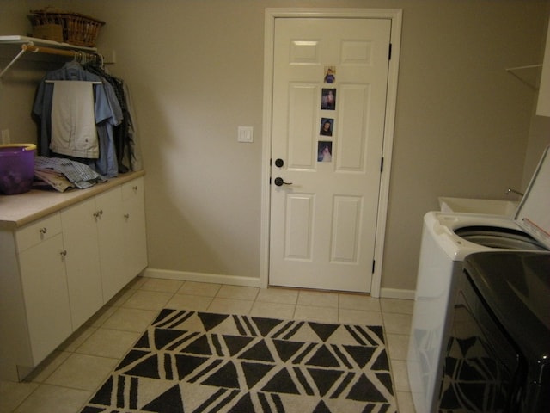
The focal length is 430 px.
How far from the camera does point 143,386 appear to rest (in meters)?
2.28

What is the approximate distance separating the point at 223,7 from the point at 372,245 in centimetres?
201

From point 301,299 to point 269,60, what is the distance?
1.76 m

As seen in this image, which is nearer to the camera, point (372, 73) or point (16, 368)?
point (16, 368)

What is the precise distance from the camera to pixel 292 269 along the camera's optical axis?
11.1 feet

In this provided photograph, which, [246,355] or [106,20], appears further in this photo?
[106,20]

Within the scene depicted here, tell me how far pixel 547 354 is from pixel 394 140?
7.37 ft

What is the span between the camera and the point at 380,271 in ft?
10.8

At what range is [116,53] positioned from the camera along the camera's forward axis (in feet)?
10.4

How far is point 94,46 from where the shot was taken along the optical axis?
10.0ft

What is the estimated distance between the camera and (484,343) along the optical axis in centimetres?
123

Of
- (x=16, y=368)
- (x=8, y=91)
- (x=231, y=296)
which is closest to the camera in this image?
(x=16, y=368)

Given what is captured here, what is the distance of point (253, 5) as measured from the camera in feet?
9.66

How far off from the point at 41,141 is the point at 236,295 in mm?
1746

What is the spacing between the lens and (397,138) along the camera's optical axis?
3018mm

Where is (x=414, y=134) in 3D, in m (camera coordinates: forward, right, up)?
(3.00, 0.97, 0.50)

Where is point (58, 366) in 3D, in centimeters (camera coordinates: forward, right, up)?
(242, -121, -90)

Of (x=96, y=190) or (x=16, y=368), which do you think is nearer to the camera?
(x=16, y=368)

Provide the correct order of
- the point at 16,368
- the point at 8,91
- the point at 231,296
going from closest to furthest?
the point at 16,368 < the point at 8,91 < the point at 231,296

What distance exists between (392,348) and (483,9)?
221 centimetres

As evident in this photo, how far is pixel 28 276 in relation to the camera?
2.15m

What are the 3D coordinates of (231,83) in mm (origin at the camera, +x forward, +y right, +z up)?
(3096, -311, 884)

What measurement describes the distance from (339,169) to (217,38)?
126 cm
